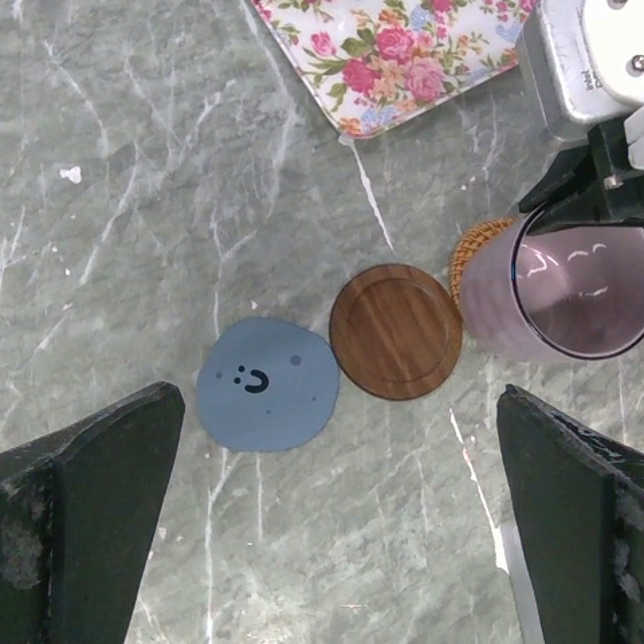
* **claw tip to the floral tray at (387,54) distance:** 345 mm.
